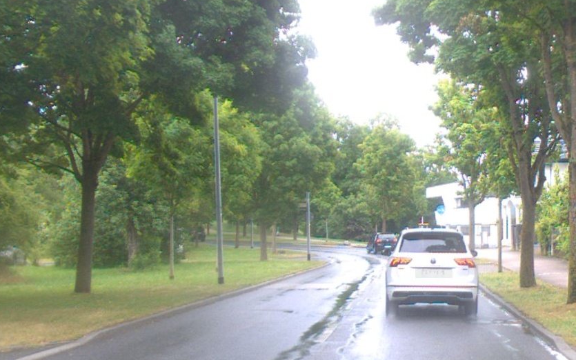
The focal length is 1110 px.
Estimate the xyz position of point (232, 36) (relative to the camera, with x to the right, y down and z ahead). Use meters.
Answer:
(-1.26, -3.15, 26.43)

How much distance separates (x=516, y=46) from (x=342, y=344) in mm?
10044

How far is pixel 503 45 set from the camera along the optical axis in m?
25.9

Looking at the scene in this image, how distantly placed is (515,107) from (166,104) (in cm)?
1003

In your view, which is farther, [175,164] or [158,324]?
[175,164]

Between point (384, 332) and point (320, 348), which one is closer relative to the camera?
point (320, 348)

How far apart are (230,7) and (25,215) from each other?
20.8m

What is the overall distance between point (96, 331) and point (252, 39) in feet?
35.8

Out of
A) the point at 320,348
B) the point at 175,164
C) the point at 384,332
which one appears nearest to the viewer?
the point at 320,348

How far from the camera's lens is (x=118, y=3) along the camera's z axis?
1761 cm

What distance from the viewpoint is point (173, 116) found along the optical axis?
3267 centimetres

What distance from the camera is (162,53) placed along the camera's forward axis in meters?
24.9

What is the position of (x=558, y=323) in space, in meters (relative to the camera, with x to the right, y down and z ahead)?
(4.26, 2.17, 17.22)

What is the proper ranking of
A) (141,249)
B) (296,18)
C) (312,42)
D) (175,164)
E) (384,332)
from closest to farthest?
(384,332) → (312,42) → (296,18) → (175,164) → (141,249)

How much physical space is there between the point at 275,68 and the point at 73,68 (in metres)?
8.86

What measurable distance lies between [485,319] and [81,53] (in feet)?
27.3

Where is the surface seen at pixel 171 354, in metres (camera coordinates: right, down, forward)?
(-1.49, 2.14, 14.58)

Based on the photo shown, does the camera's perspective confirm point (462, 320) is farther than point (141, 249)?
No

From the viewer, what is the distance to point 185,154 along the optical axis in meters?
31.0

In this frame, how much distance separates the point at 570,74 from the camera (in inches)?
805

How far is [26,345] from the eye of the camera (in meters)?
15.4

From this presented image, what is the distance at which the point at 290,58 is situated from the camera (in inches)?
1066

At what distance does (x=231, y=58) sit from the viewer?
2726 cm
